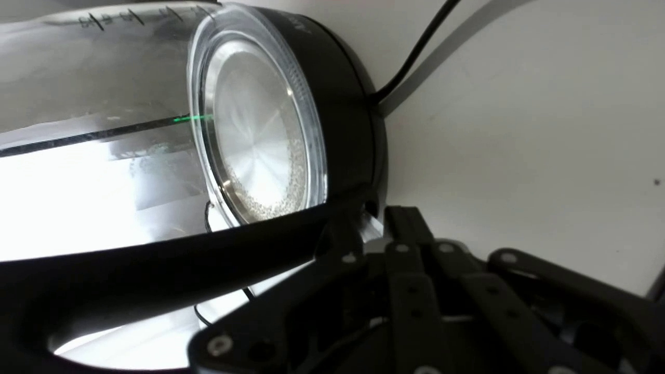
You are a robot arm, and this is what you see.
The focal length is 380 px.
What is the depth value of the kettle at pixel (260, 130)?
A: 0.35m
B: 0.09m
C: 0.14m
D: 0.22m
D
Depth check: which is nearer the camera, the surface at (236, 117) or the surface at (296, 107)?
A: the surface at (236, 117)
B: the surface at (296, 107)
B
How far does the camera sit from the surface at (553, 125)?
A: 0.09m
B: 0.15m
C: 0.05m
B
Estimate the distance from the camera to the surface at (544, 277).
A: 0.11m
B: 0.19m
A
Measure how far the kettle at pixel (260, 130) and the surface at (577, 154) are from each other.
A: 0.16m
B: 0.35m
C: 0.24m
A
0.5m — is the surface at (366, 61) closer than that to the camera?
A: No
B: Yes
B
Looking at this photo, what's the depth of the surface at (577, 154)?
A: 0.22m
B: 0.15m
B
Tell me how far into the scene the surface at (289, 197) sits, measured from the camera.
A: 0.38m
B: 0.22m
B
